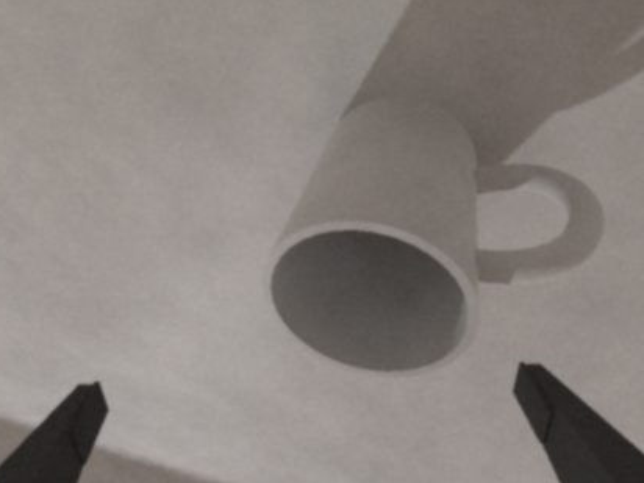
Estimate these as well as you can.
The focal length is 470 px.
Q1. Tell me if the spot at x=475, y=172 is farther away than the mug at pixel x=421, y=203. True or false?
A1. true

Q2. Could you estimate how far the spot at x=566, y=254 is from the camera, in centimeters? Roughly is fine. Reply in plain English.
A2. The estimated depth of the spot at x=566, y=254 from the camera is 13 centimeters.

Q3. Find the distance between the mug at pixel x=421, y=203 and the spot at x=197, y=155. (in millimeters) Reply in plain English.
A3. Measured point to point, the mug at pixel x=421, y=203 and the spot at x=197, y=155 are 137 millimeters apart.

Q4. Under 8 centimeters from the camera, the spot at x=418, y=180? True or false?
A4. false

